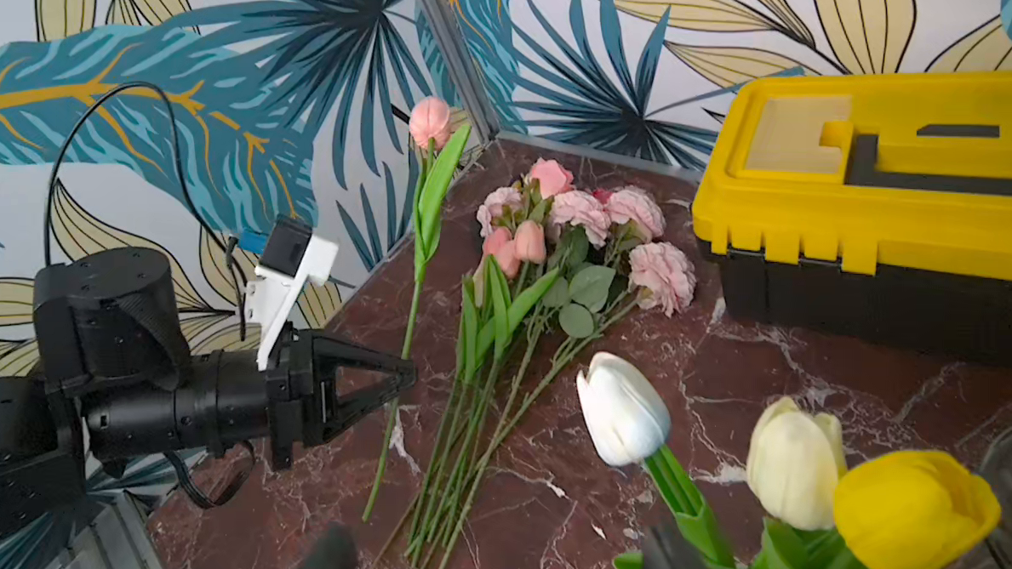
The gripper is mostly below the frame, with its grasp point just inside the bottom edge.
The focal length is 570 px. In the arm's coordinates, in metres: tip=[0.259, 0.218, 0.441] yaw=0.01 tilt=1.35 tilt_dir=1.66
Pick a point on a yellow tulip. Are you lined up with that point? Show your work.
Yellow tulip: at (913, 511)
Going straight down, the gripper lands: below the image
Gap right in the image: about 0.095 m
Gap up in the image: about 0.043 m
Image right, in the arm's axes = (cos(yaw), sin(yaw)) = (cos(0.01), sin(0.01)) = (1.000, 0.010)
Image up, in the arm's axes = (-sin(yaw), cos(yaw)) = (-0.010, 1.000)
Move = gap right * image right + gap up * image up = 0.095 * (1.000, 0.010) + 0.043 * (-0.010, 1.000) = (0.095, 0.044) m
Target = tip + move = (0.259, 0.218) + (0.095, 0.044) = (0.354, 0.262) m
Length of the move = sqrt(0.095^2 + 0.044^2) = 0.105 m
Lined up (within 0.02 m)? 0.105 >= 0.02, so no
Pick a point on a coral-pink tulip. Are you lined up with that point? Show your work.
Coral-pink tulip: at (431, 117)
Going straight down, the gripper lands: below the image
Gap right in the image: about -0.095 m
Gap up in the image: about 0.359 m
Image right, in the arm's axes = (cos(yaw), sin(yaw)) = (cos(0.01), sin(0.01)) = (1.000, 0.010)
Image up, in the arm's axes = (-sin(yaw), cos(yaw)) = (-0.010, 1.000)
Move = gap right * image right + gap up * image up = -0.095 * (1.000, 0.010) + 0.359 * (-0.010, 1.000) = (-0.099, 0.358) m
Target = tip + move = (0.259, 0.218) + (-0.099, 0.358) = (0.160, 0.576) m
Length of the move = sqrt((-0.099)^2 + 0.358^2) = 0.371 m
Lined up (within 0.02 m)? 0.371 >= 0.02, so no
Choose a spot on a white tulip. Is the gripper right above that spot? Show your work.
White tulip: at (624, 412)
Going straight down, the gripper lands: below the image
Gap right in the image: about 0.013 m
Gap up in the image: about 0.099 m
Image right, in the arm's axes = (cos(yaw), sin(yaw)) = (cos(0.01), sin(0.01)) = (1.000, 0.010)
Image up, in the arm's axes = (-sin(yaw), cos(yaw)) = (-0.010, 1.000)
Move = gap right * image right + gap up * image up = 0.013 * (1.000, 0.010) + 0.099 * (-0.010, 1.000) = (0.012, 0.099) m
Target = tip + move = (0.259, 0.218) + (0.012, 0.099) = (0.271, 0.317) m
Length of the move = sqrt(0.012^2 + 0.099^2) = 0.100 m
Lined up (within 0.02 m)? 0.100 >= 0.02, so no
